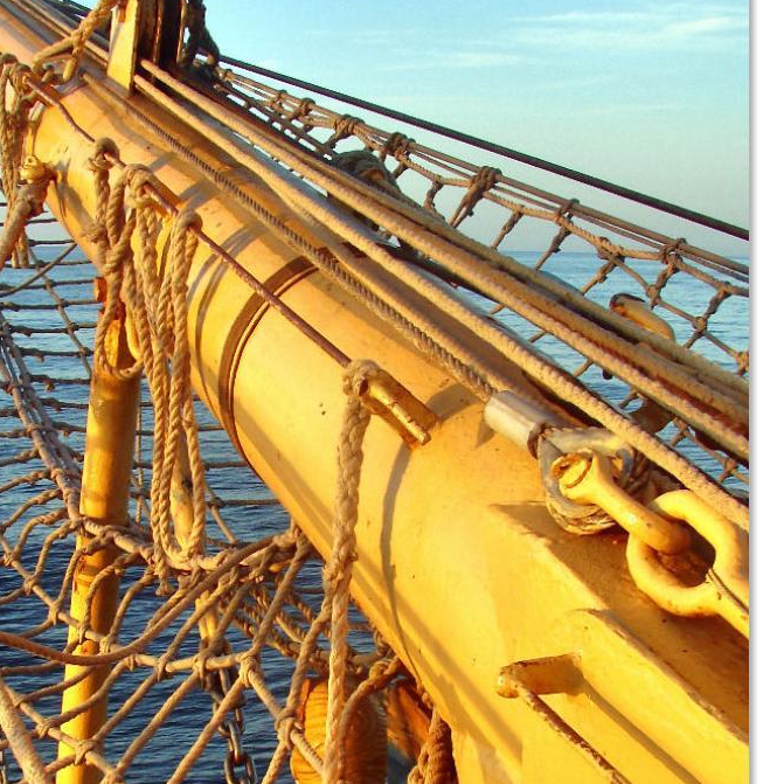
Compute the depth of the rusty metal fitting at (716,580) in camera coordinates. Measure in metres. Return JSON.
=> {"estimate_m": 1.80}
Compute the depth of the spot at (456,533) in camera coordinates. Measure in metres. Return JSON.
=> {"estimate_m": 2.04}
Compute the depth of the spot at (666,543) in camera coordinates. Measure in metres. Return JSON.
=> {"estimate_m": 1.84}
